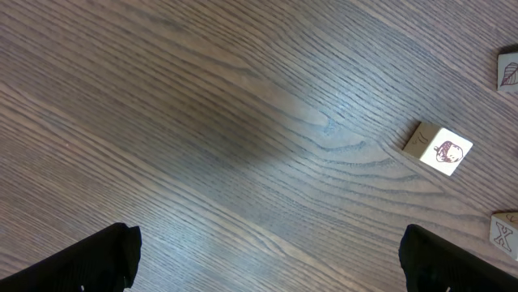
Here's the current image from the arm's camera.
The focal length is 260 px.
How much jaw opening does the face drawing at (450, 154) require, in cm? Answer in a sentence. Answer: The real width of the face drawing at (450, 154) is roughly 2 cm.
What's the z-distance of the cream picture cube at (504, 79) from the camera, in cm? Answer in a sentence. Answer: From where the picture was taken, the cream picture cube at (504, 79) is about 21 cm away.
